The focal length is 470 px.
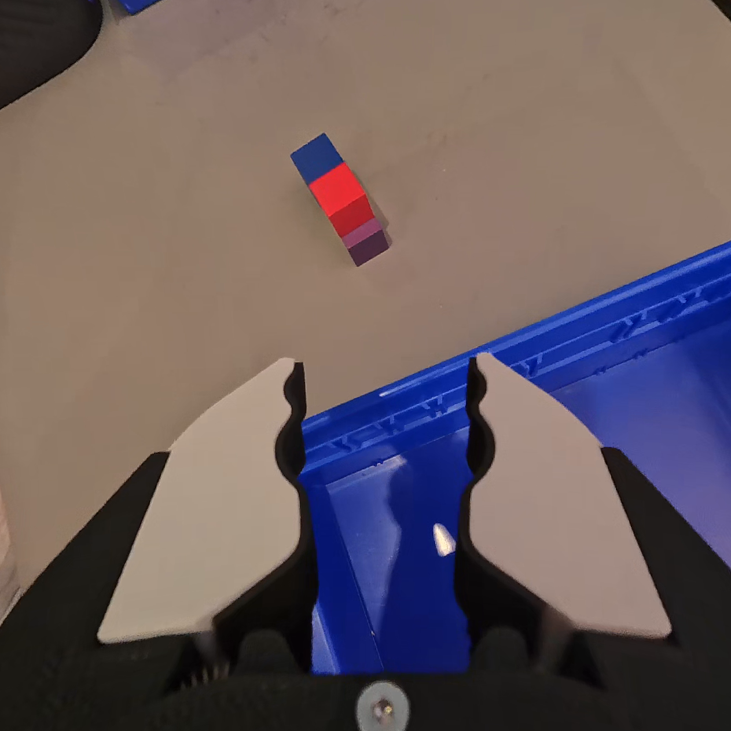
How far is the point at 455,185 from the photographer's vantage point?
0.313 m

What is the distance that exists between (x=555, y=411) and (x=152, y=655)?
8.6 centimetres

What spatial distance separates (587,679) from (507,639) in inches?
0.43

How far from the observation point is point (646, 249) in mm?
273

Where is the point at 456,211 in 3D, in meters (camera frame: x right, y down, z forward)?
(0.062, -0.099, 0.309)

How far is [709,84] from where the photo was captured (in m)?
0.288

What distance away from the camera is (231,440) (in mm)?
97

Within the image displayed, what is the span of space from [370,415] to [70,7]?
0.458 m

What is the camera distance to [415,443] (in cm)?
26.3

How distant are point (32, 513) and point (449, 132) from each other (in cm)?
38.9

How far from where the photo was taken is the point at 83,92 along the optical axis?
41.8 centimetres

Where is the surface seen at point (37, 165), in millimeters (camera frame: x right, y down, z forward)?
(-268, -162, 410)

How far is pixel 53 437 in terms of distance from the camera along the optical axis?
34.2 cm

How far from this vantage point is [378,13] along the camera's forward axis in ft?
1.190

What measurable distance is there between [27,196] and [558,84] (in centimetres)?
41.6

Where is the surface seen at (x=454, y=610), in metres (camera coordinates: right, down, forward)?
(0.050, 0.137, 0.249)

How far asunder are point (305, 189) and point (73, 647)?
1.060 feet

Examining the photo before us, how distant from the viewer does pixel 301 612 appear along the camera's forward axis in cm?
7.6
